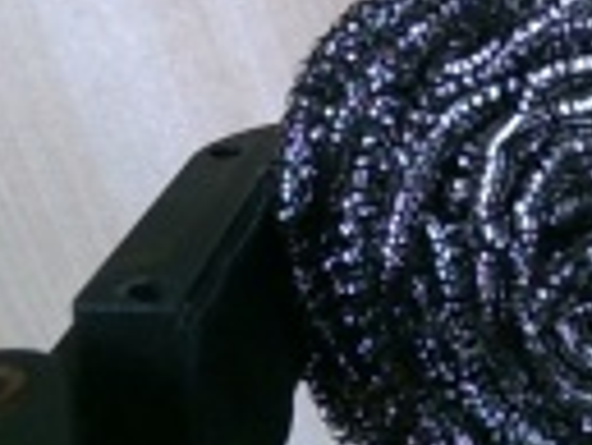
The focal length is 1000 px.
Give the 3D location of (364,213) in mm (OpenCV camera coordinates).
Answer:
(5, -1, 71)

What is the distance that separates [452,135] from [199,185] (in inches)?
1.11

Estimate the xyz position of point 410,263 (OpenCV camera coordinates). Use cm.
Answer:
(0.8, 0.3, 6.9)

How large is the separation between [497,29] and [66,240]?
0.468 feet

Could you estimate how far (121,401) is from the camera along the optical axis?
7.0 cm

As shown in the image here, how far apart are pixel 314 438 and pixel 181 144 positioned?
0.058 metres

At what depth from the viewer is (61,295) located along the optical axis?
19.7 cm

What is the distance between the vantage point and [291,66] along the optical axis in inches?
7.16

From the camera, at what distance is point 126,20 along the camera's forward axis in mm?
190

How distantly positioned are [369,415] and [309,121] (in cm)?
2.2

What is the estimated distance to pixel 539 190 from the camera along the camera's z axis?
0.064 meters

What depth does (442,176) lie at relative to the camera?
6.7 centimetres

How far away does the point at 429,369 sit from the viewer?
7.0cm

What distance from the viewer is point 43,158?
196mm

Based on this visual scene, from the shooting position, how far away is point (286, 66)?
182 millimetres

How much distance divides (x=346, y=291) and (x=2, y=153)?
13.9 cm

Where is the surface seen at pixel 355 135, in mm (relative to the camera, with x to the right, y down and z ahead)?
(4, -6, 71)
